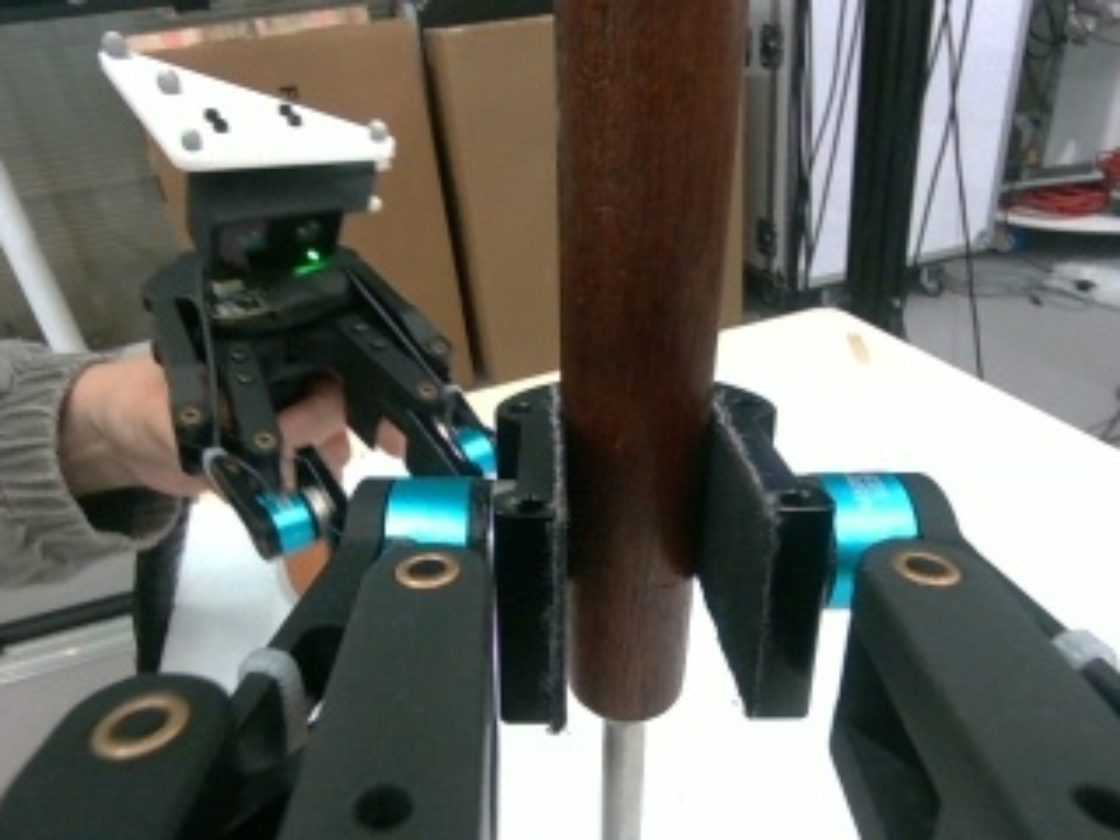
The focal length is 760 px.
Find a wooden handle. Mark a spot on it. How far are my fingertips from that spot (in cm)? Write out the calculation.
Where the fingertips would meet: pixel (610, 462), depth ≈ 11.2 cm
Wooden handle: pixel (649, 50), depth ≈ 7.1 cm
Ahead = object depth − fingertip depth = 7.1 − 11.2 = -4.1 cm
Right of the fingertips ≈ 0.0 cm
Down from the fingertips ≈ -4.1 cm
Total distance = √(ahead² + right² + down²) = √((-4.1)² + 0.0² + (-4.1)²) = 5.8 cm
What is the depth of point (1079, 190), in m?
2.544
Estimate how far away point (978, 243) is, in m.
2.476
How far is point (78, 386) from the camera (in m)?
0.300
